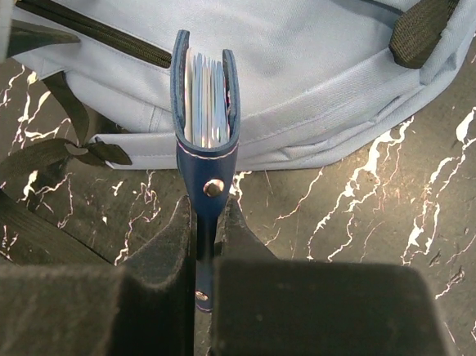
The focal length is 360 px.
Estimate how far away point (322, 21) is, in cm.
27.1
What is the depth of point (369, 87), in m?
0.26
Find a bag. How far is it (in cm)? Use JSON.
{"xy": [310, 21], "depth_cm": 27.1}
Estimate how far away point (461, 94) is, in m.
0.30
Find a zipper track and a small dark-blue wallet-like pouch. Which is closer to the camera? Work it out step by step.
Zipper track: at (33, 2), depth ≈ 30.6 cm
Small dark-blue wallet-like pouch: at (207, 164), depth ≈ 10.3 cm
Comparison: 10.3 < 30.6
Closer: small dark-blue wallet-like pouch
